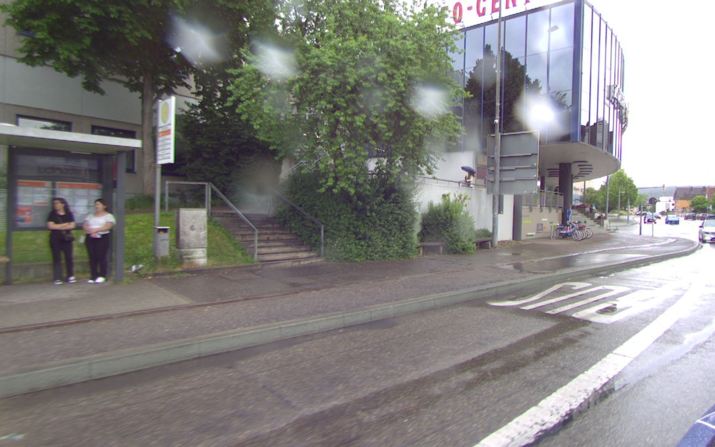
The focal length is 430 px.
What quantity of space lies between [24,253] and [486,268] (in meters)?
10.7

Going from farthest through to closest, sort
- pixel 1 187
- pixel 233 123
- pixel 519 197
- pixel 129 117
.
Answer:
1. pixel 519 197
2. pixel 129 117
3. pixel 233 123
4. pixel 1 187

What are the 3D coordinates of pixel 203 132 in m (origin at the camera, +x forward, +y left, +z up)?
(17.46, 6.26, 3.59)

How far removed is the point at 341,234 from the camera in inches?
486

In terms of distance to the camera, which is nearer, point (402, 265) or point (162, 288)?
point (162, 288)

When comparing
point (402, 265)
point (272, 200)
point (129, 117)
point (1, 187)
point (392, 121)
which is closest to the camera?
point (1, 187)

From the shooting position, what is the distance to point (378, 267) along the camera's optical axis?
37.7ft

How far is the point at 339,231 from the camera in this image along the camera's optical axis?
12.3 meters

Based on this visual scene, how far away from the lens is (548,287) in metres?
9.03

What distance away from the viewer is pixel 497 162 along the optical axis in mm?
19391

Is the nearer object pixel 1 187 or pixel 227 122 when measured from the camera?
pixel 1 187

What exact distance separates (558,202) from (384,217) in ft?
62.5

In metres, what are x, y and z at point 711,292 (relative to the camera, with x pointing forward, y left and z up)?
(8.53, -7.24, -1.36)

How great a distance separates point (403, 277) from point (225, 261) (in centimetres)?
426

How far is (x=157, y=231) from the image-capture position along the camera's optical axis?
9036mm

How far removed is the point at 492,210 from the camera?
21017mm

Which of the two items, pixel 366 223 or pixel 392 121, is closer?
pixel 392 121

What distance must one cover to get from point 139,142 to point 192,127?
34.2 ft

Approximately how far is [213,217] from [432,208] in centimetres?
849

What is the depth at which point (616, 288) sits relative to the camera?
8.93 meters

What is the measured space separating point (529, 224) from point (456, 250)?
405 inches

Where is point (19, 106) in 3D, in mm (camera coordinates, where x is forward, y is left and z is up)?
(15992, 12517, 4170)

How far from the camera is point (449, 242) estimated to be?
16.2 meters
